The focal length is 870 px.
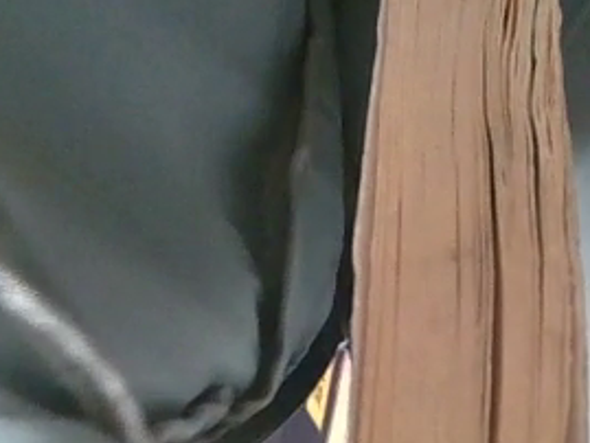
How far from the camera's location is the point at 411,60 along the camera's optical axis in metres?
0.069

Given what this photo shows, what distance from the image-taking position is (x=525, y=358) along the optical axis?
0.060m

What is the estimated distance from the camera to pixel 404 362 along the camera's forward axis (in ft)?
0.194

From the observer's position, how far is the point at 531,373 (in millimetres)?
59

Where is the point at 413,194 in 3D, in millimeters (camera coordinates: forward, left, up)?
(65, -9, 2)

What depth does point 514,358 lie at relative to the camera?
0.060 m

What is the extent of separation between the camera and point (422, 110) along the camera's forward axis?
6.7 centimetres

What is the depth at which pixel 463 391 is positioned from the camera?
2.30 inches

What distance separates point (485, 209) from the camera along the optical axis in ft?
0.213

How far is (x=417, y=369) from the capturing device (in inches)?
2.32
